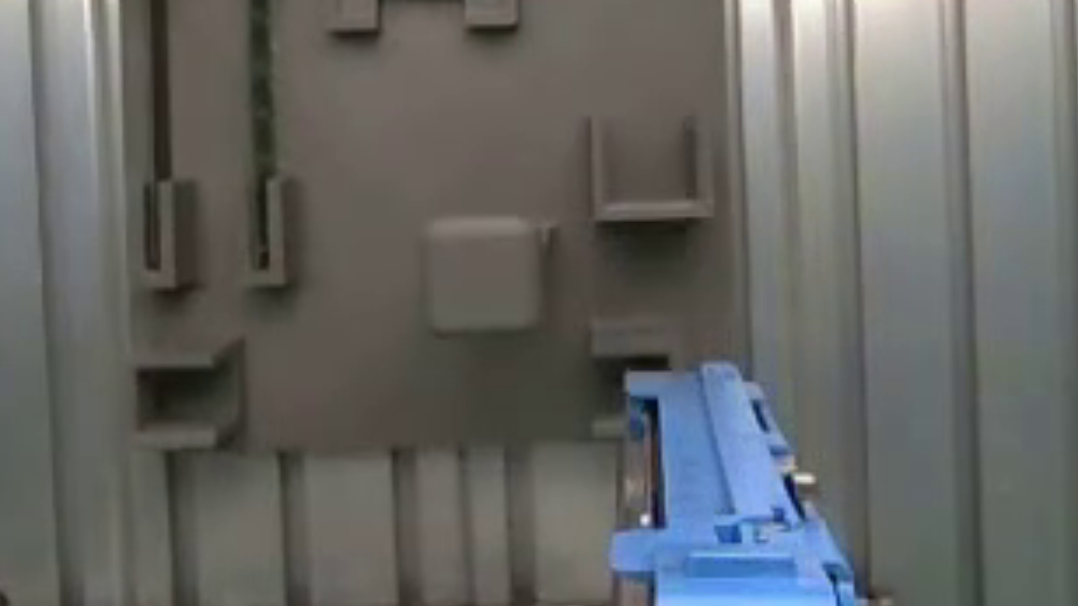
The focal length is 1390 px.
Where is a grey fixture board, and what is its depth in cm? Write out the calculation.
Location: (432, 180)
Opposite edges: (129, 140), (734, 118)
Span in pixels = sqrt((734 - 129)^2 + (140 - 118)^2) = 605 px
Real span ≈ 20.4 cm
Distance = focal length * real span / span in pixels = 1390 * 20.4 / 605 = 46.9 cm
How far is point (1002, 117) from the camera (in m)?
0.487
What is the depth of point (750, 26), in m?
0.485
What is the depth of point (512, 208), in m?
0.476
